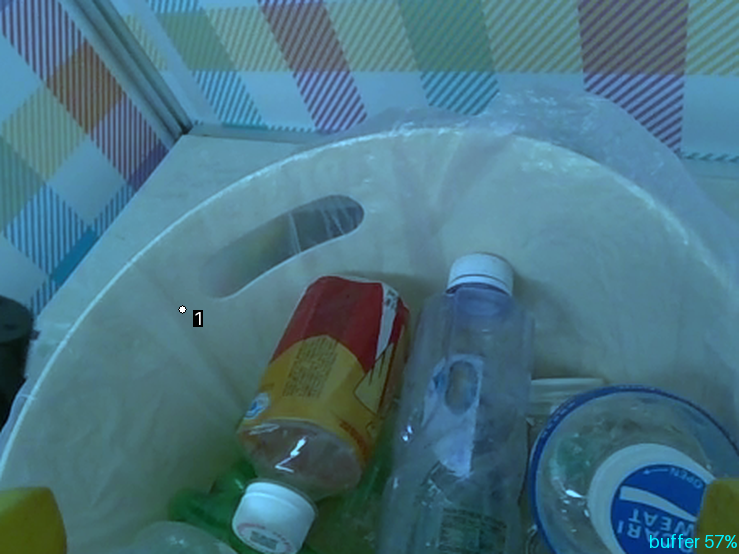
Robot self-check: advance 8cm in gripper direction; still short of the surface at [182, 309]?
yep
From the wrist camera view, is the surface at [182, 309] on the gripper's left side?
yep
